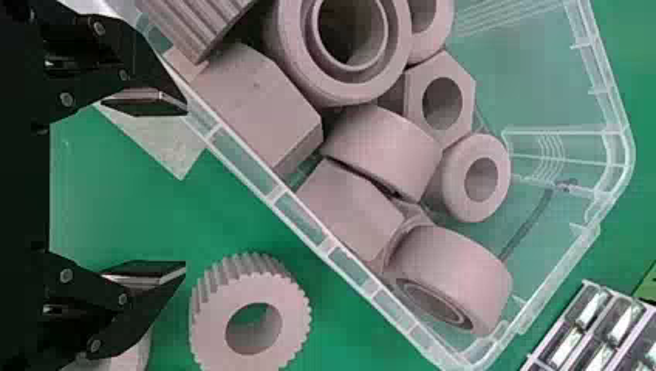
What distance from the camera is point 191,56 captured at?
0.22 meters

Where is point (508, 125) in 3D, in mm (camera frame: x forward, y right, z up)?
(396, 213, 75)

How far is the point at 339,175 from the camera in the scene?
0.27 m

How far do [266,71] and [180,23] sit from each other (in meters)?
0.06

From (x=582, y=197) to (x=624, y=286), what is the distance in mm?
452

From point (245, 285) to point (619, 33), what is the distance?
640mm

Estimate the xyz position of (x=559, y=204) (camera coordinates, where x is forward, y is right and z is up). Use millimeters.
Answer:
(346, 240, -17)

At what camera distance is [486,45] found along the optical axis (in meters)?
0.33

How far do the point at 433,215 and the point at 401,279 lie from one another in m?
0.14

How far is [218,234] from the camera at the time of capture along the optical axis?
0.32 meters

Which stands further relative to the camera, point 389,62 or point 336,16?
point 336,16

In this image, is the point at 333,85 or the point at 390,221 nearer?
the point at 333,85

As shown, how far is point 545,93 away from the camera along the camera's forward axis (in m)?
0.33

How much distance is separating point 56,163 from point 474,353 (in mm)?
383

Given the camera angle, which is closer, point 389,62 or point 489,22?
point 389,62

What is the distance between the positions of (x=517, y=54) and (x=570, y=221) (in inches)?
6.71

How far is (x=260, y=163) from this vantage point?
0.18m

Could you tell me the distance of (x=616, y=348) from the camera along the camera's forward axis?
1.553ft

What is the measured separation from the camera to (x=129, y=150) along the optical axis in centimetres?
28.2

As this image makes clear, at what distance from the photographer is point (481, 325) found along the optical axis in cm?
25.5

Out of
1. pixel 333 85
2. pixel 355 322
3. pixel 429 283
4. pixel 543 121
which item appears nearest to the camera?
pixel 333 85

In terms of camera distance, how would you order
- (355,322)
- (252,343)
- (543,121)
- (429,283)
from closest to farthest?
(429,283) < (252,343) < (543,121) < (355,322)

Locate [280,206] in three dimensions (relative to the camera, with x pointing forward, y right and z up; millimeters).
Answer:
(190, -28, -10)
